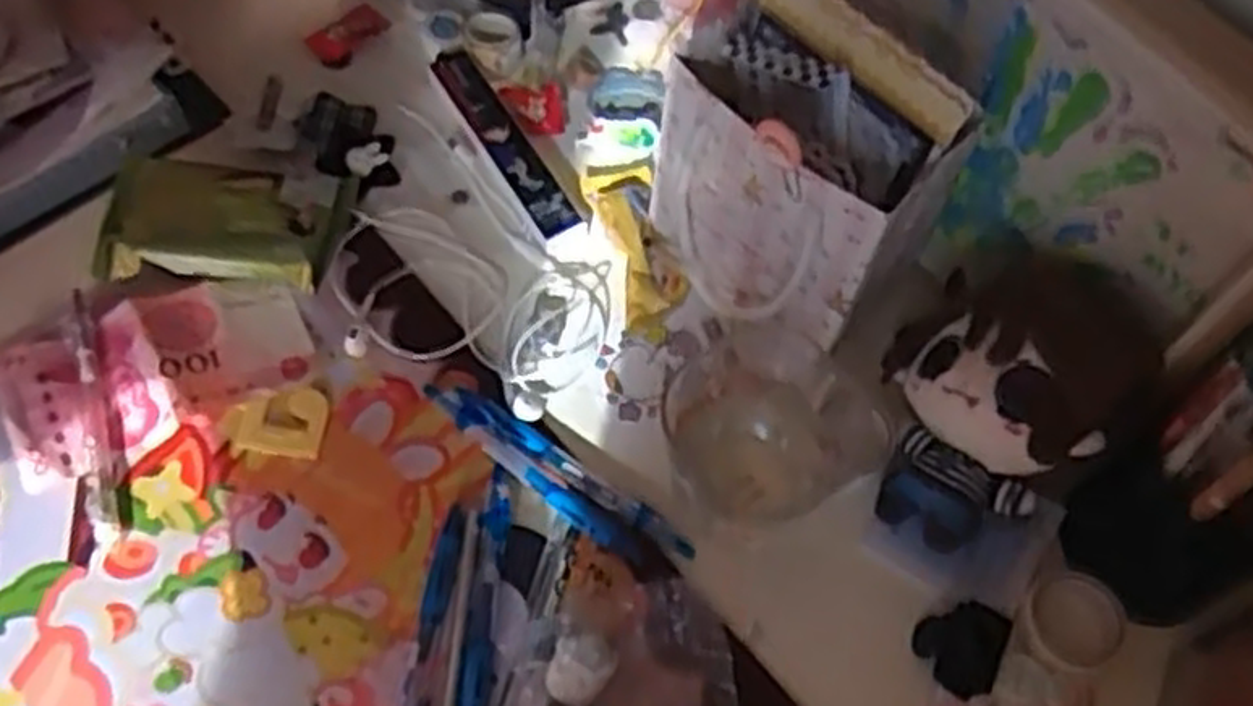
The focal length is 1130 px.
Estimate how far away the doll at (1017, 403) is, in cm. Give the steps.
Edges: (957, 267), (957, 549)
Actual size ≈ 13.5 cm
Size in pixels = 549 - 267 = 282 px
Depth = focal length * actual size / size in pixels = 1130 * 13.5 / 282 = 54.1 cm
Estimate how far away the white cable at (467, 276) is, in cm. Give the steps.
Edges: (352, 152), (603, 344)
Actual size ≈ 16.7 cm
Size in pixels = sqrt((603 - 352)^2 + (344 - 152)^2) = 316 px
Depth = focal length * actual size / size in pixels = 1130 * 16.7 / 316 = 59.7 cm
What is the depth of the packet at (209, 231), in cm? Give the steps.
Edges: (103, 217), (342, 236)
Actual size ≈ 12.5 cm
Size in pixels = sqrt((342 - 103)^2 + (236 - 217)^2) = 240 px
Depth = focal length * actual size / size in pixels = 1130 * 12.5 / 240 = 58.9 cm
